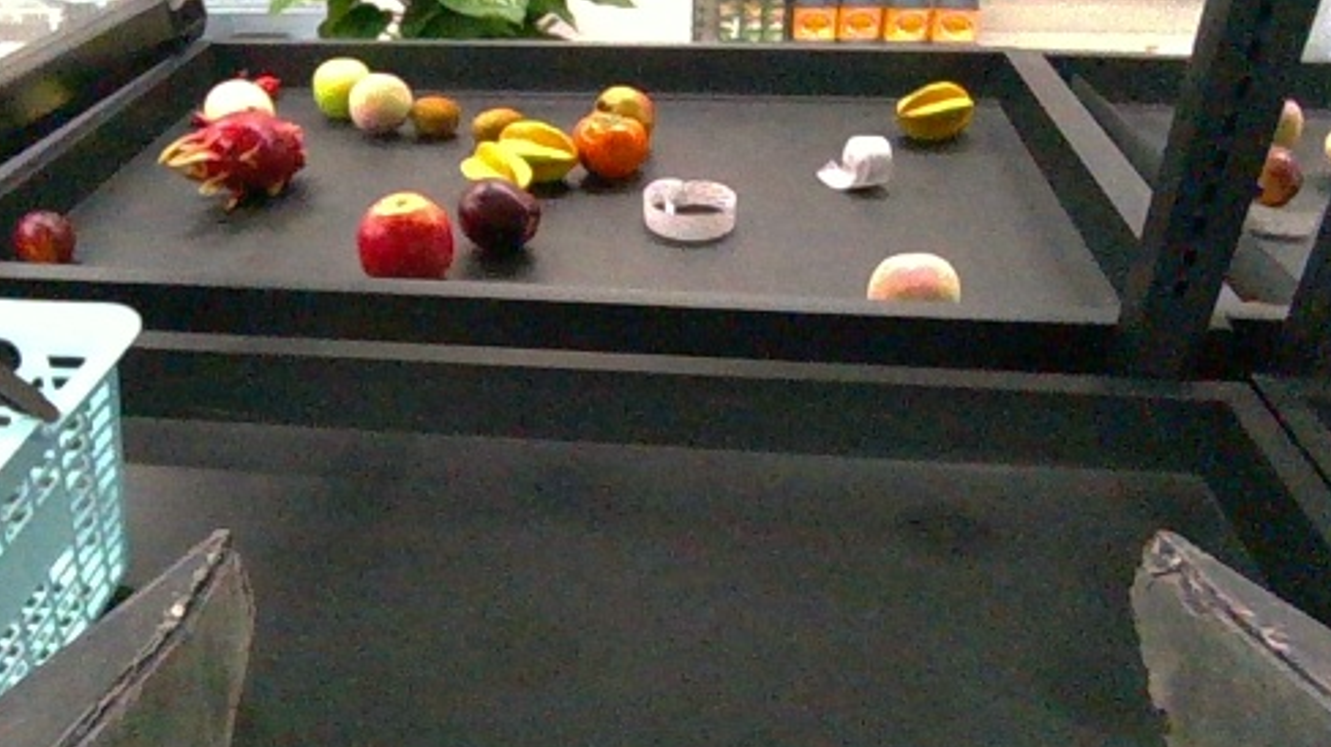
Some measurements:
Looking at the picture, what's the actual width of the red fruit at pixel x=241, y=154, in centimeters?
A gripper closing on the red fruit at pixel x=241, y=154 needs an opening of about 9.0 centimeters.

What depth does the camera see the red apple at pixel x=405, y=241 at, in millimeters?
The red apple at pixel x=405, y=241 has a depth from the camera of 1005 millimeters.

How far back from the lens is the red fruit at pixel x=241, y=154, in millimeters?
In camera coordinates, the red fruit at pixel x=241, y=154 has a depth of 1153 millimeters.

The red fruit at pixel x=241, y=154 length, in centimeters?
Tip to tip, the red fruit at pixel x=241, y=154 measures about 12.8 centimeters.

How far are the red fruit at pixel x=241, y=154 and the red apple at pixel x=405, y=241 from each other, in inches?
The real-world distance between the red fruit at pixel x=241, y=154 and the red apple at pixel x=405, y=241 is approximately 10.5 inches.

